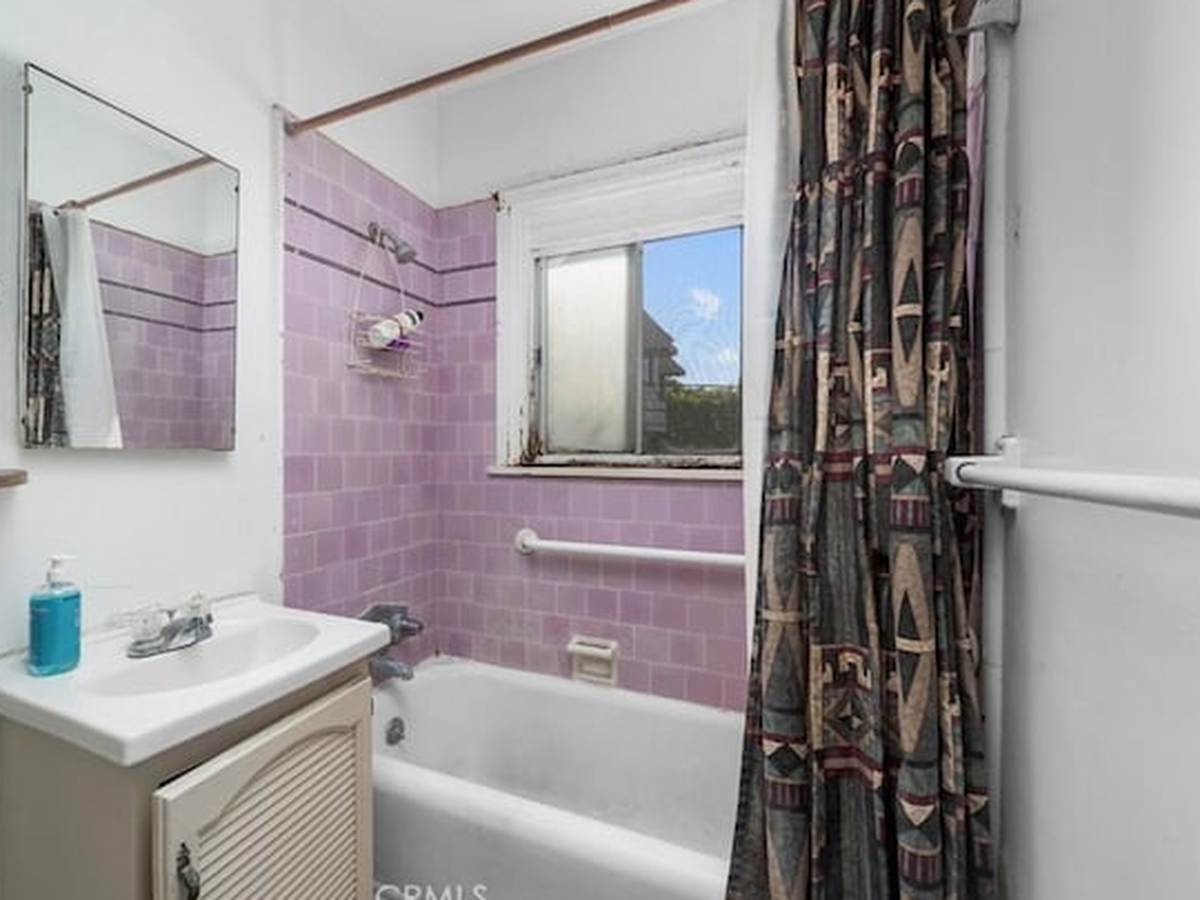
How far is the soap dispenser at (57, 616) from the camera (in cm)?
100.4
